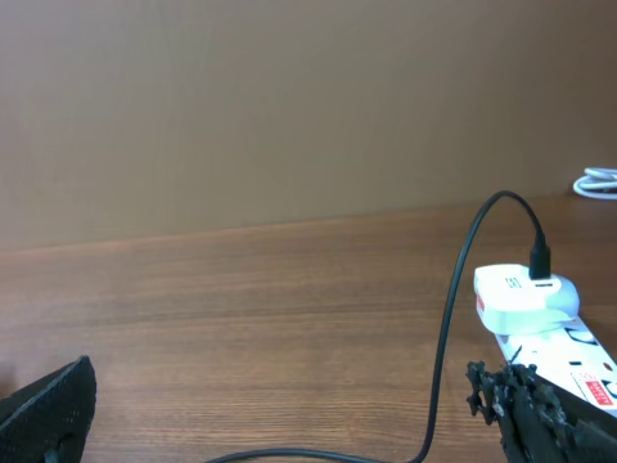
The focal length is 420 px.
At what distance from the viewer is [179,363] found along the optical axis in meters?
0.39

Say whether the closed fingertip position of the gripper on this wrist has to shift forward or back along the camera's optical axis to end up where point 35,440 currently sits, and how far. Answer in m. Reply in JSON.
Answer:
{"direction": "back", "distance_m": 0.022}

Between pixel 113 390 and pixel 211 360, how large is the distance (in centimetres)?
8.8

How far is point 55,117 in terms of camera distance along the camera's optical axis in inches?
23.39

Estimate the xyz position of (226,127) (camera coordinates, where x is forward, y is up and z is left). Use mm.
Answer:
(587, 146, 116)

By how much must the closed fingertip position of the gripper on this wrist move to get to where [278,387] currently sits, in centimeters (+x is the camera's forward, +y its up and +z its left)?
(24.8, -9.4, 2.2)

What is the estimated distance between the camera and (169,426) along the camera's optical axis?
32.2 centimetres

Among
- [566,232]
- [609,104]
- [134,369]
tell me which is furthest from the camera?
[609,104]

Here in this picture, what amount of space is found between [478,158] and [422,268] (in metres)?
0.21

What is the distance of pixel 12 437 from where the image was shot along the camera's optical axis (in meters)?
0.07

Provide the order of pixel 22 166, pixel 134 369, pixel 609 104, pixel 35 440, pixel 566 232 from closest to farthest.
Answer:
1. pixel 35 440
2. pixel 134 369
3. pixel 566 232
4. pixel 609 104
5. pixel 22 166

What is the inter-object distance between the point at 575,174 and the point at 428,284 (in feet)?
1.03

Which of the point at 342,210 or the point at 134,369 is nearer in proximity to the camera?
the point at 134,369

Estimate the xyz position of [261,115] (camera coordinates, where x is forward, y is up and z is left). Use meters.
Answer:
(0.576, 0.161, 0.065)

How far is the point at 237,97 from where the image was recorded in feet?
1.86

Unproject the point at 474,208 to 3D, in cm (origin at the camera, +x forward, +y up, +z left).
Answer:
(59.6, 3.2, -23.5)

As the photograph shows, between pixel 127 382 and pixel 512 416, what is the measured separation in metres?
0.36

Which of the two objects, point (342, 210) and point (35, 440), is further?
point (342, 210)

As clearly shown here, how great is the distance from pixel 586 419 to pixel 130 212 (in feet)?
2.22

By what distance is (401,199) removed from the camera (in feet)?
2.03

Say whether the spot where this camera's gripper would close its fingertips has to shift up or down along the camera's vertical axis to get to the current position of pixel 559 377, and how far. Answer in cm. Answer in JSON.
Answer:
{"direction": "down", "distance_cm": 6.4}

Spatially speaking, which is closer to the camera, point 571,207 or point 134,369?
point 134,369

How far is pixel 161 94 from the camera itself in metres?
0.57

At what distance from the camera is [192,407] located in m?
0.34

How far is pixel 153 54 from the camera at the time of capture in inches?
21.57

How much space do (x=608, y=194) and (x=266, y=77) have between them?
489mm

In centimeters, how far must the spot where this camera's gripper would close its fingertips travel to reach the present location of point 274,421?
24.5
